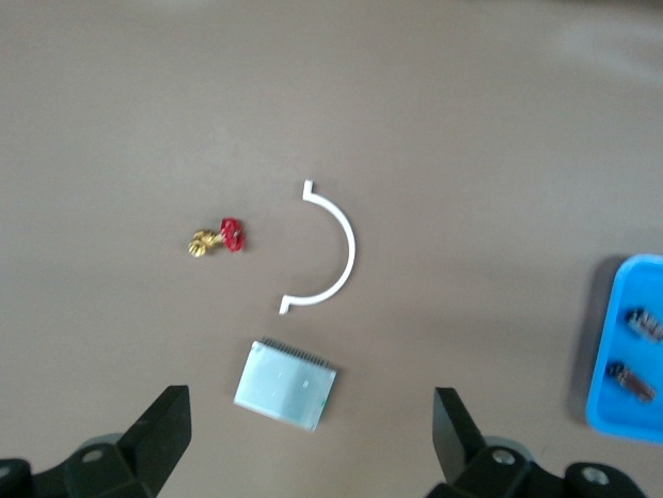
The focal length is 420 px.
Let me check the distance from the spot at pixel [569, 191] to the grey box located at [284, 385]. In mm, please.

503

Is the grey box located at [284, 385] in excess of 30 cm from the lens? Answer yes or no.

Yes

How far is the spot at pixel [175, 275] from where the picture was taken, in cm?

64.8

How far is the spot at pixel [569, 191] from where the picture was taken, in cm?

59.1

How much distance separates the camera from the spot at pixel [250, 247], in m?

0.635

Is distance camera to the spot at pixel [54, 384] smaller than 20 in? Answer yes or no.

No

